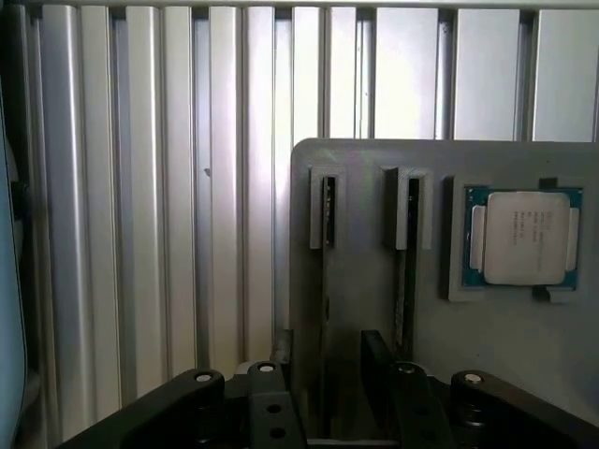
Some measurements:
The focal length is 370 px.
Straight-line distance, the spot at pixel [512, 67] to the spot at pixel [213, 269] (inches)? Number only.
7.1

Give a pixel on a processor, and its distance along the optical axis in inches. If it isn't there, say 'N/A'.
[523, 233], 6.5 inches

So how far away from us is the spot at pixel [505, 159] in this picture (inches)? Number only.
6.9

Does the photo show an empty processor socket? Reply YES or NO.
NO

